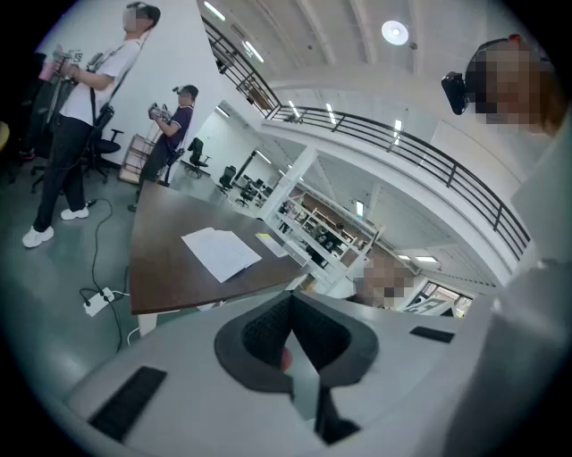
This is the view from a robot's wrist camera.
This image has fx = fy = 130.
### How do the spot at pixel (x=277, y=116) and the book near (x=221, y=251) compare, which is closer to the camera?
book near (x=221, y=251)

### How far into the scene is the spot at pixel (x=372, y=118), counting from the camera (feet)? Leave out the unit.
6.7

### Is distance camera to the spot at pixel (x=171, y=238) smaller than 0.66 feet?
Nope

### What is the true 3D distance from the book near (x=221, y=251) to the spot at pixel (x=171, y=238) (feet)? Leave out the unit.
0.7

